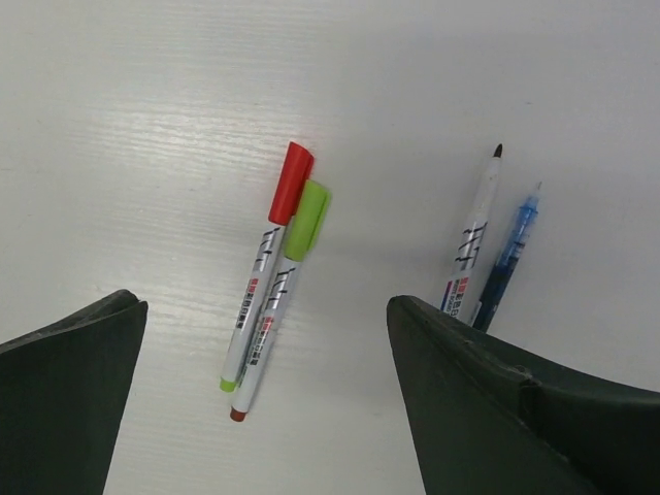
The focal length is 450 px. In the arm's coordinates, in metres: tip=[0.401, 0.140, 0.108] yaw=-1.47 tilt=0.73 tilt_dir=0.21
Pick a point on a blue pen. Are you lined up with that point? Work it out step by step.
Blue pen: at (504, 267)
Going straight down, the gripper lands at: (283, 256)
Gap right in the image: about 0.112 m
Gap up in the image: about -0.003 m
Image right, in the arm's axes = (cos(yaw), sin(yaw)) = (cos(-1.47), sin(-1.47)) = (0.101, -0.995)
Image up, in the arm's axes = (-sin(yaw), cos(yaw)) = (0.995, 0.101)
Move = gap right * image right + gap up * image up = 0.112 * (0.101, -0.995) + (-0.003) * (0.995, 0.101) = (0.008, -0.112) m
Target = tip + move = (0.401, 0.140) + (0.008, -0.112) = (0.409, 0.028) m
Length of the move = sqrt(0.008^2 + (-0.112)^2) = 0.112 m
Lined up (within 0.02 m)? 0.112 >= 0.02, so no
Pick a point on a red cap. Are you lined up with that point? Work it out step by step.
Red cap: at (298, 160)
Going straight down, the gripper lands at: (283, 256)
Gap right in the image: about 0.007 m
Gap up in the image: about 0.050 m
Image right, in the arm's axes = (cos(yaw), sin(yaw)) = (cos(-1.47), sin(-1.47)) = (0.101, -0.995)
Image up, in the arm's axes = (-sin(yaw), cos(yaw)) = (0.995, 0.101)
Move = gap right * image right + gap up * image up = 0.007 * (0.101, -0.995) + 0.050 * (0.995, 0.101) = (0.050, -0.002) m
Target = tip + move = (0.401, 0.140) + (0.050, -0.002) = (0.451, 0.138) m
Length of the move = sqrt(0.050^2 + (-0.002)^2) = 0.050 m
Lined up (within 0.02 m)? 0.050 >= 0.02, so no
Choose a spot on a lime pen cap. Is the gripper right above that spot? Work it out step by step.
Lime pen cap: at (306, 224)
Going straight down, the gripper lands at: (283, 256)
Gap right in the image: about 0.012 m
Gap up in the image: about 0.018 m
Image right, in the arm's axes = (cos(yaw), sin(yaw)) = (cos(-1.47), sin(-1.47)) = (0.101, -0.995)
Image up, in the arm's axes = (-sin(yaw), cos(yaw)) = (0.995, 0.101)
Move = gap right * image right + gap up * image up = 0.012 * (0.101, -0.995) + 0.018 * (0.995, 0.101) = (0.019, -0.010) m
Target = tip + move = (0.401, 0.140) + (0.019, -0.010) = (0.420, 0.130) m
Length of the move = sqrt(0.019^2 + (-0.010)^2) = 0.021 m
Lined up (within 0.02 m)? 0.021 >= 0.02, so no
